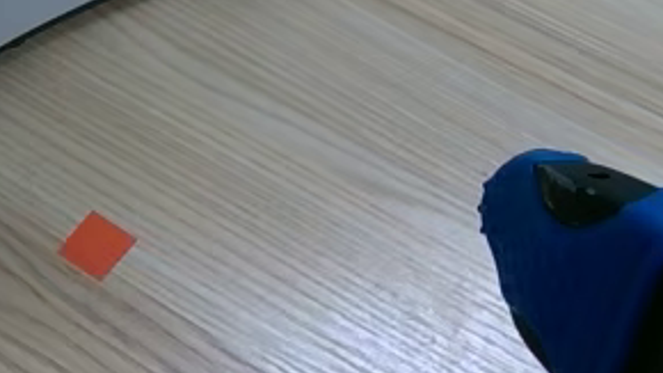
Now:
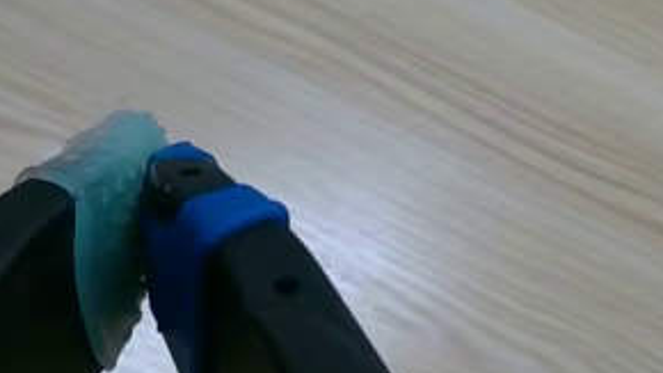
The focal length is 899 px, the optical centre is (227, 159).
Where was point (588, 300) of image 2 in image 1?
out of view
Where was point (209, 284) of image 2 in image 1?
on the gripper
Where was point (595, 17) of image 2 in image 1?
out of view
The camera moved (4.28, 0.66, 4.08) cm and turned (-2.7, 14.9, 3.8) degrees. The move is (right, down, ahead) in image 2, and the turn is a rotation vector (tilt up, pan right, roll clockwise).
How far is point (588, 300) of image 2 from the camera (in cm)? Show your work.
In image 1: out of view, so can't triangulate
Estimated depth ≈ 32.9 cm
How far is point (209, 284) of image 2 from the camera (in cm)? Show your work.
In image 1: it moves with the camera, so can't triangulate
Estimated depth ≈ 10.4 cm
